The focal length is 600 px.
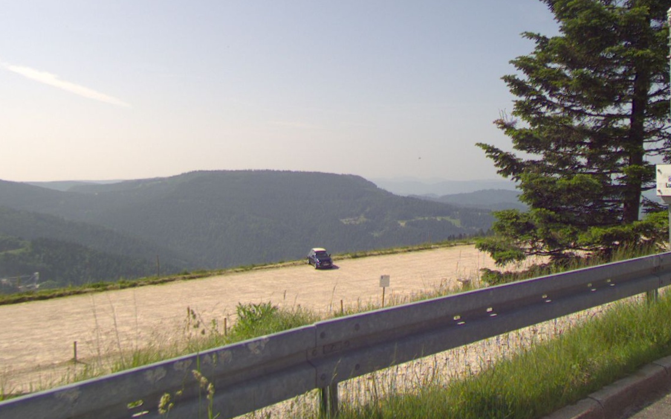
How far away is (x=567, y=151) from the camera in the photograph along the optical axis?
15.9 metres

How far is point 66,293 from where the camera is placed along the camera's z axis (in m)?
44.9

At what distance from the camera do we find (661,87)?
48.6 ft

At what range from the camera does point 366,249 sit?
6141 cm

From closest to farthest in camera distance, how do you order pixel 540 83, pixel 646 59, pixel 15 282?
pixel 646 59, pixel 540 83, pixel 15 282

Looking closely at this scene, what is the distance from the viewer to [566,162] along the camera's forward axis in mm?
16887

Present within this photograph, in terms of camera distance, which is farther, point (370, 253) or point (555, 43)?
point (370, 253)

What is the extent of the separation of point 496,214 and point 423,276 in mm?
35166

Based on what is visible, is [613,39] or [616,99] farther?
[616,99]

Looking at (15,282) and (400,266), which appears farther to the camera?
(400,266)

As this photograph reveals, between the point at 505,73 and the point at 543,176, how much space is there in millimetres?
2800

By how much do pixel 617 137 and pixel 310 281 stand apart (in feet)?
116

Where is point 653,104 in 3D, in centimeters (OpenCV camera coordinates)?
(778, -247, 1442)

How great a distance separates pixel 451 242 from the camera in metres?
66.5

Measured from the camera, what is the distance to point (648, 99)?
15233 mm

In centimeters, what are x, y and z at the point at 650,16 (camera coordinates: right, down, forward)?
(809, -475, 1497)

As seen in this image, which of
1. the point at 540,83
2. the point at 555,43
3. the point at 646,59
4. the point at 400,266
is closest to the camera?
the point at 646,59

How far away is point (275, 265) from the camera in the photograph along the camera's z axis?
181ft

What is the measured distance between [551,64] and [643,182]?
4.27 metres

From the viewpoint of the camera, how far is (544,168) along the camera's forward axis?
15636mm

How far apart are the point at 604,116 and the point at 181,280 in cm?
3953

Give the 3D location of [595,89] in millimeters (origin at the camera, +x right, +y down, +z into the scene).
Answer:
(6255, -2771, 14181)

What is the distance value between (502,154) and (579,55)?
10.2ft
